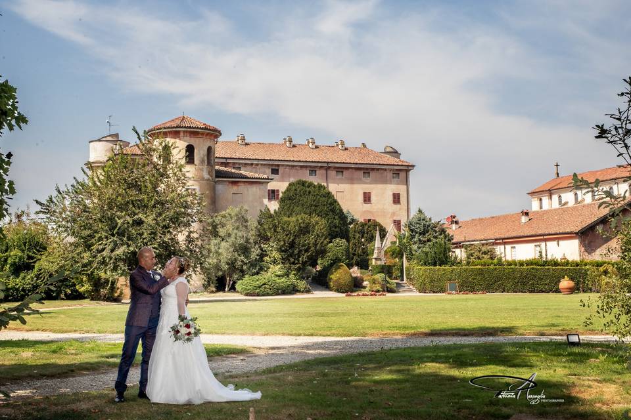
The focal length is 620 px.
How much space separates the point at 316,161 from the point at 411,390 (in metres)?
56.0

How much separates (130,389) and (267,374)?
2.20 m

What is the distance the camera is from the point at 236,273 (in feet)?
135

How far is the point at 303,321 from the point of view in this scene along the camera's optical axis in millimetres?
19625

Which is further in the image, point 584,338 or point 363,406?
point 584,338

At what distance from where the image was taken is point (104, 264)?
30.1 meters

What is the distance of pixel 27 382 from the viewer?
9805 mm

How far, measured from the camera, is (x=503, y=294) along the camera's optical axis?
38.8 m

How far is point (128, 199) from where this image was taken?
30547 mm

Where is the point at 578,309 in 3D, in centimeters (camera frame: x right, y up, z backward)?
(954, -361, -2250)

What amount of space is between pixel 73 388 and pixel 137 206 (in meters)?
22.5

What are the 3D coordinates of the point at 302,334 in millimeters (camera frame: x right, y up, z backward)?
(-336, -3261, -16250)

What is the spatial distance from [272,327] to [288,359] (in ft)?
19.5

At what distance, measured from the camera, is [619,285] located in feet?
28.4

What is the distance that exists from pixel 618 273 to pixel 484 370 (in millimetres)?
2488

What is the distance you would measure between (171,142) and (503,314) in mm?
29291

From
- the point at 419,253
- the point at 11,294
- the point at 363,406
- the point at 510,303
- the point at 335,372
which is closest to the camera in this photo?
the point at 363,406

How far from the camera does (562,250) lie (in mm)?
49781

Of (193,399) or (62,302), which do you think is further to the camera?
(62,302)

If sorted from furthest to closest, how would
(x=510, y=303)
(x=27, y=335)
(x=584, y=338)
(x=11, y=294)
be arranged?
(x=11, y=294) → (x=510, y=303) → (x=27, y=335) → (x=584, y=338)

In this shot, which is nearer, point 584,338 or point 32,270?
point 584,338

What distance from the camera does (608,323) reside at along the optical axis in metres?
9.07

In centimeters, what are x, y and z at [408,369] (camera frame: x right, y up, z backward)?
(151, -259, -1009)
